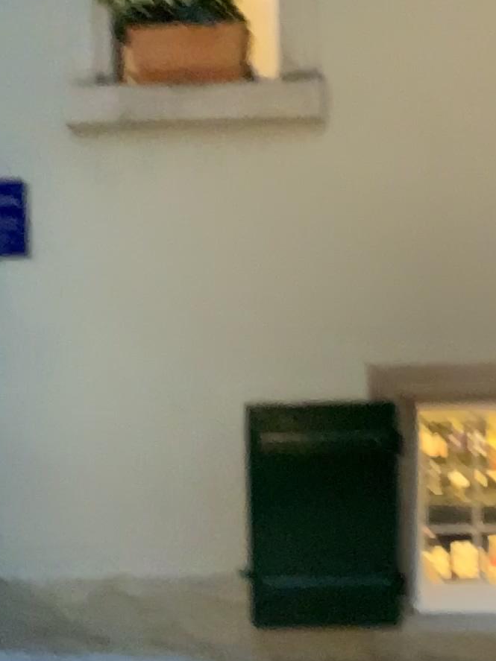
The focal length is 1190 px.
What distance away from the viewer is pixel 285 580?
428cm

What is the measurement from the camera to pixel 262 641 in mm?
4262

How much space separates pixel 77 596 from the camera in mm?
4436

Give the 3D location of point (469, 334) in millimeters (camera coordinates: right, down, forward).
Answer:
(801, 11, 4276)

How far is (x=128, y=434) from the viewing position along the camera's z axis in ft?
14.6

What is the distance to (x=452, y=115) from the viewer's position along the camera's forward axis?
4.25m

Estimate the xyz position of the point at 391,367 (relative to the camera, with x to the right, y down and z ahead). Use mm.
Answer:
(519, 134, 4300)

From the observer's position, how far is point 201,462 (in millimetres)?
4405

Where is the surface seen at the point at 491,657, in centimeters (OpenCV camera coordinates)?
(88, 118, 420)

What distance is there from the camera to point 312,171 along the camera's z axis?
4330 mm

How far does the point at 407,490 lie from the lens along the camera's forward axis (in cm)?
447

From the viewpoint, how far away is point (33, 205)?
446cm
